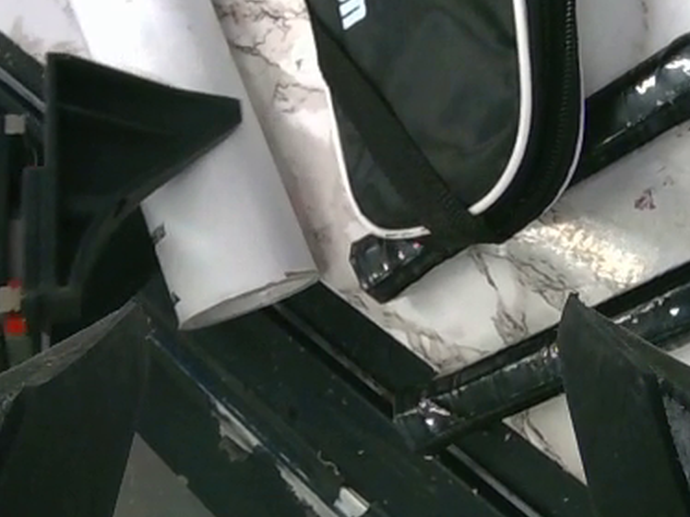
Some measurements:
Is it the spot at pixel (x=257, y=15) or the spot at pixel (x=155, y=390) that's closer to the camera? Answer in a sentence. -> The spot at pixel (x=257, y=15) is closer.
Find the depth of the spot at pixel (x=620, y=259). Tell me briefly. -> Looks like 26.3 centimetres.
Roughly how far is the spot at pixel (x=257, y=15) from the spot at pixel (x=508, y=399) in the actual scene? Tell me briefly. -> Estimated: 21.7 centimetres.
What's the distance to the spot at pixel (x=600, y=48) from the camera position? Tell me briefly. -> 25.7 centimetres.
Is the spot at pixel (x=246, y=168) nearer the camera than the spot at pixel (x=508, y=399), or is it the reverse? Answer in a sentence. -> The spot at pixel (x=508, y=399) is closest.
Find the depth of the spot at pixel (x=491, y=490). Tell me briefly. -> About 31.2 centimetres from the camera.
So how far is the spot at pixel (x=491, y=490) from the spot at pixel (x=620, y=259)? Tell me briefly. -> Just about 11.7 centimetres.
